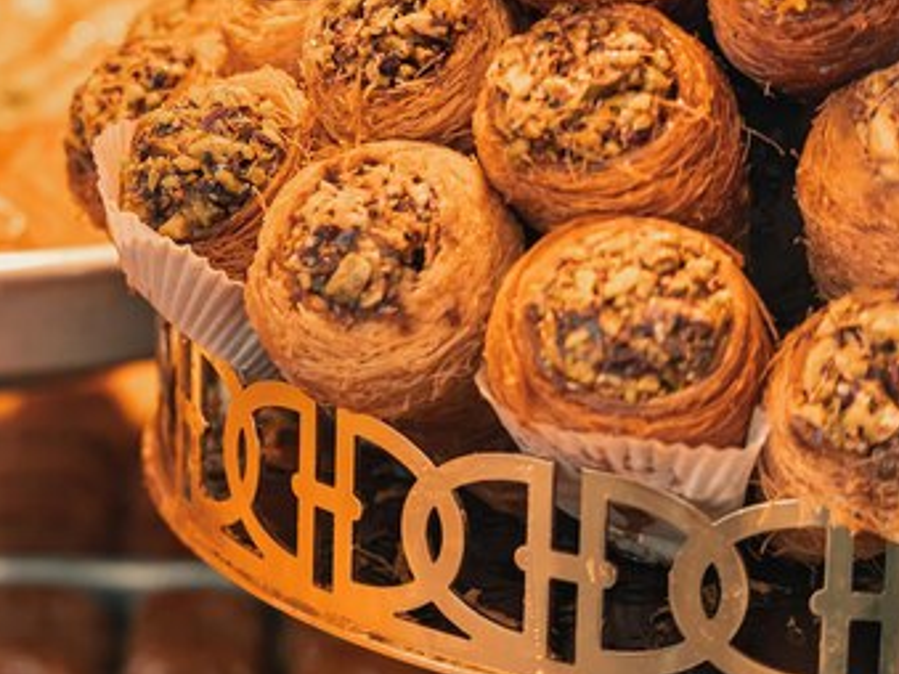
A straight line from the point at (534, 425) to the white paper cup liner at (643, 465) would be 0.021 m long.
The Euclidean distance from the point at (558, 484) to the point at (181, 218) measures 0.091 m.
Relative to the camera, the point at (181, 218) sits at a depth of 0.655 m.
